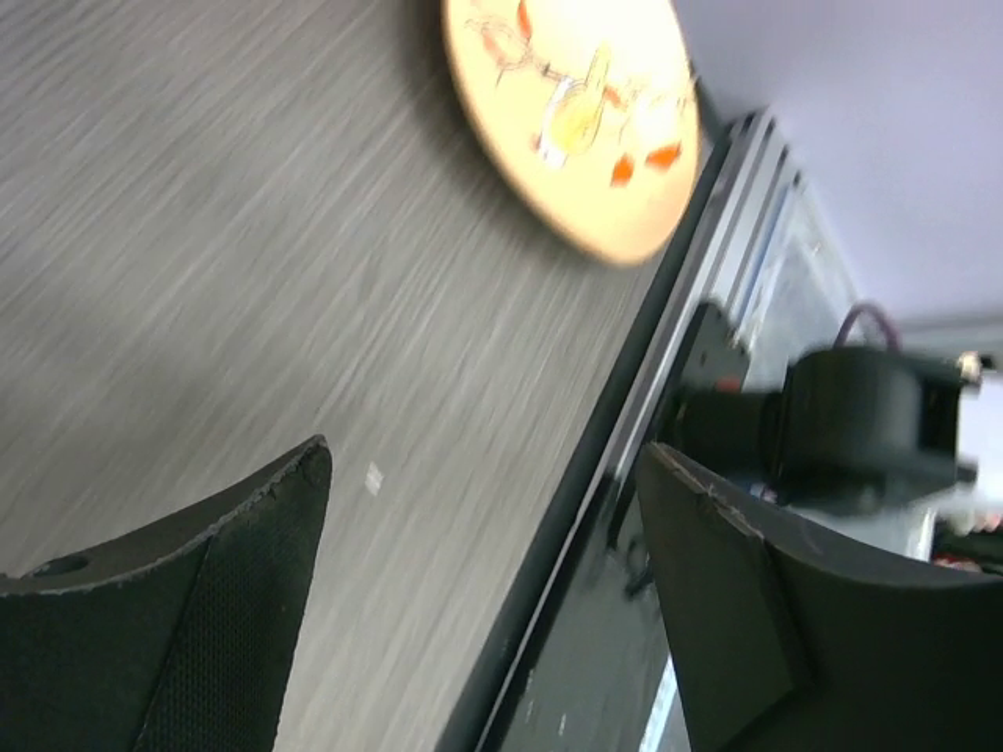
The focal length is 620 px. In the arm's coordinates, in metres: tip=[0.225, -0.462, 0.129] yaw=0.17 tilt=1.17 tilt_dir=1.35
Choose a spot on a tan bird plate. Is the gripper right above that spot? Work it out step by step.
Tan bird plate: pixel (575, 86)
Going straight down, the gripper lands at: (289, 459)
Offset right in the image: about 0.148 m
Offset up in the image: about 0.211 m
Image right, in the arm's axes = (cos(yaw), sin(yaw)) = (cos(0.17), sin(0.17)) = (0.986, 0.169)
Image up, in the arm's axes = (-sin(yaw), cos(yaw)) = (-0.169, 0.986)
Move = offset right * image right + offset up * image up = 0.148 * (0.986, 0.169) + 0.211 * (-0.169, 0.986) = (0.110, 0.233) m
New position = tip + move = (0.225, -0.462) + (0.110, 0.233) = (0.335, -0.229) m
Length of the move = sqrt(0.110^2 + 0.233^2) = 0.258 m
Lined up (within 0.02 m)? 0.258 >= 0.02, so no
